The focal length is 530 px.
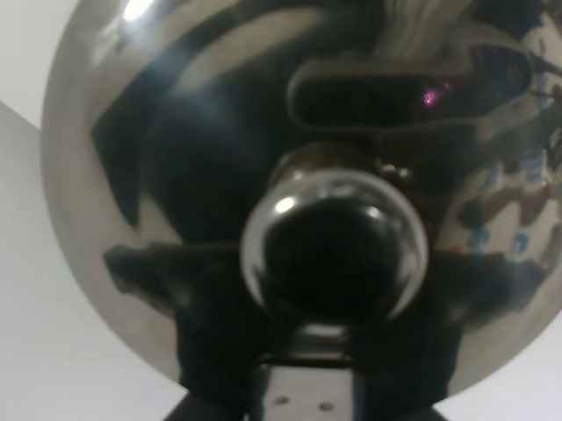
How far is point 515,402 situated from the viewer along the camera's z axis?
1.304 ft

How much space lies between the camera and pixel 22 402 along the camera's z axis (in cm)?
34.4

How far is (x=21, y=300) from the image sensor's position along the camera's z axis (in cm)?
36.5

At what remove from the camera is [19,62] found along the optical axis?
29.5 cm

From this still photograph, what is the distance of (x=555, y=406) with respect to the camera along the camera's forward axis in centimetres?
39.3

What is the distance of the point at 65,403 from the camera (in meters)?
0.354

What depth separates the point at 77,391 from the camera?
14.17 inches
